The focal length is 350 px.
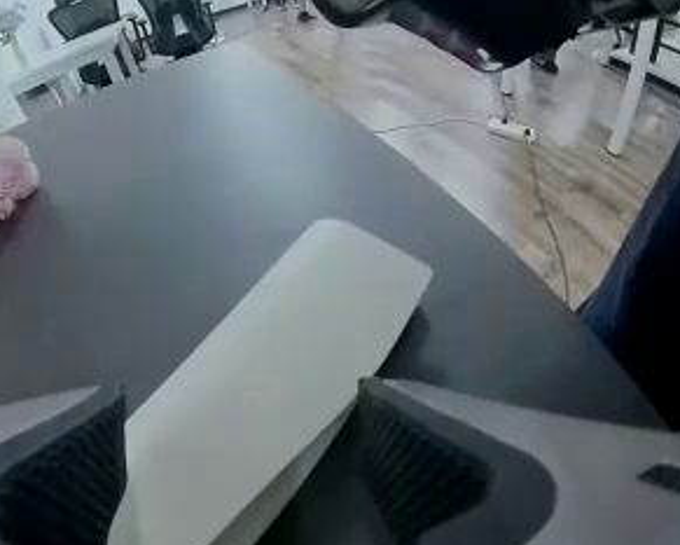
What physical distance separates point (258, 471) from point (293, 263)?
0.271 ft

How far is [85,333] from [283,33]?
13.206 ft

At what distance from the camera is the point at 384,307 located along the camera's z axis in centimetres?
14.0

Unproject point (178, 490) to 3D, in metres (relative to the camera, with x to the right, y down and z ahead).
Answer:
(-0.045, 0.069, 0.094)

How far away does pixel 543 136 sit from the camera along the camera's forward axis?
5.264 ft

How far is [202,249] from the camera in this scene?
203mm

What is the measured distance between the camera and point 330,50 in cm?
266.4

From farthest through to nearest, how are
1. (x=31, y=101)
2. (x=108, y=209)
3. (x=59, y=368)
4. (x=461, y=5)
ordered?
(x=31, y=101) → (x=108, y=209) → (x=59, y=368) → (x=461, y=5)

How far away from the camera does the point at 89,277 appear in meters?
0.19

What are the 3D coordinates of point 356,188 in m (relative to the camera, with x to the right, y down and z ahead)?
(0.012, -0.055, 0.232)

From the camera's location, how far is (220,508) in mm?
94

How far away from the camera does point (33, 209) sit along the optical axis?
0.25 meters

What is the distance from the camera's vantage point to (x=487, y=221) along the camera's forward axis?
1289 millimetres

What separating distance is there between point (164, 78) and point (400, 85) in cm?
193.7

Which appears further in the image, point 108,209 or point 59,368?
point 108,209

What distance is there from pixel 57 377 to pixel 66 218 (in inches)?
6.21

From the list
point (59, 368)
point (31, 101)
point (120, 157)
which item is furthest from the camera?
point (31, 101)

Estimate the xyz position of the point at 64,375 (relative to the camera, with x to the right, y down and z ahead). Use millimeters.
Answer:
(-138, 60, 147)

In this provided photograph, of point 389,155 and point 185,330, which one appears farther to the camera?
point 389,155

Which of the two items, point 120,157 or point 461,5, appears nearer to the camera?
point 461,5

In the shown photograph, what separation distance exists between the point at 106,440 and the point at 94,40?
181.3 cm

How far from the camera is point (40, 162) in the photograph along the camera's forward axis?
314 mm

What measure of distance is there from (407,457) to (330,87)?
2.40m
